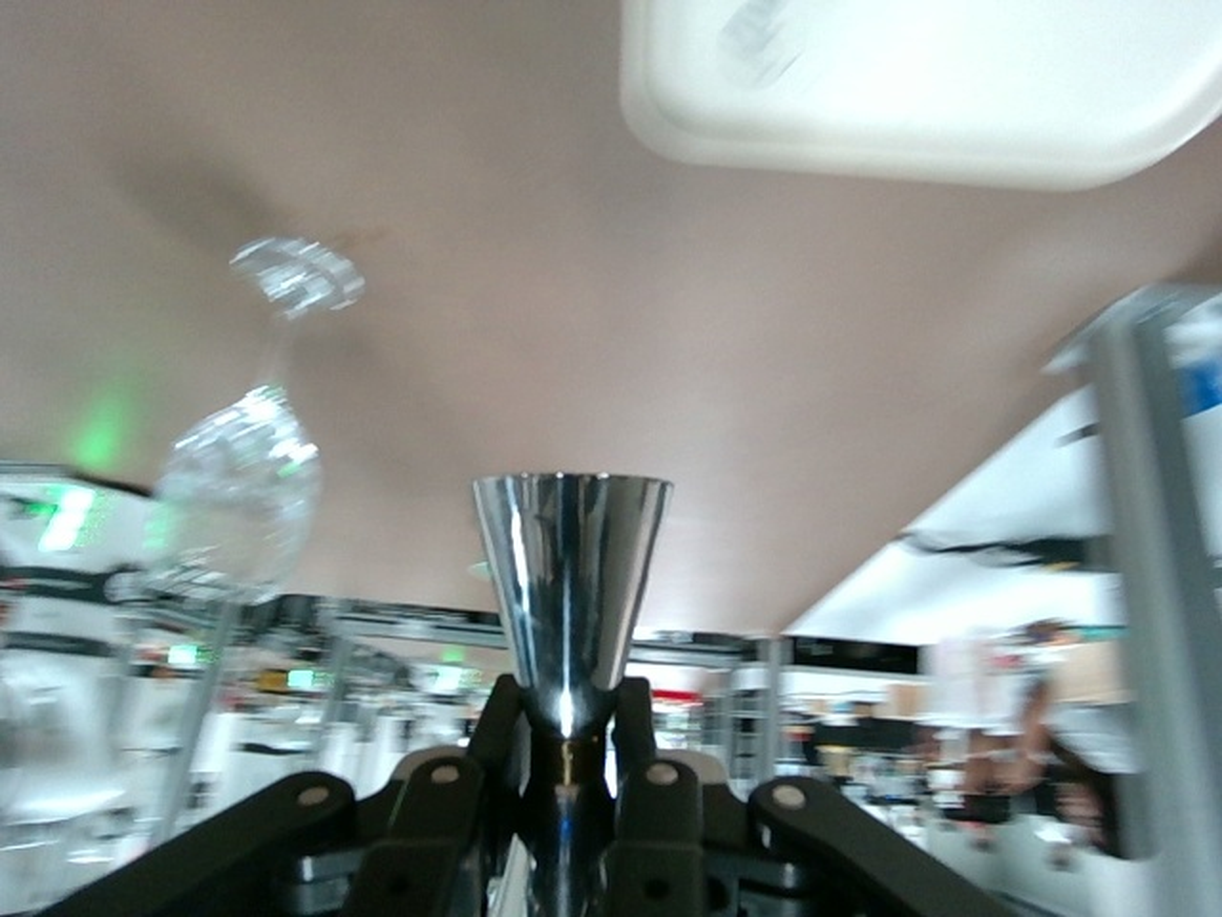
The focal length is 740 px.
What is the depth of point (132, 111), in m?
0.338
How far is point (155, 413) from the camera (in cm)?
68.6
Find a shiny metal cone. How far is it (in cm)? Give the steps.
Pixel: (566, 535)
Opposite edges: (572, 474), (572, 736)
Size in the image = 736 − 474 = 262 px
Physical size ≈ 4.9 cm
Distance from the camera = focal length × physical size / size in the image = 740 × 4.9 / 262 = 13.8 cm
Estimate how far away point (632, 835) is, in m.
0.095
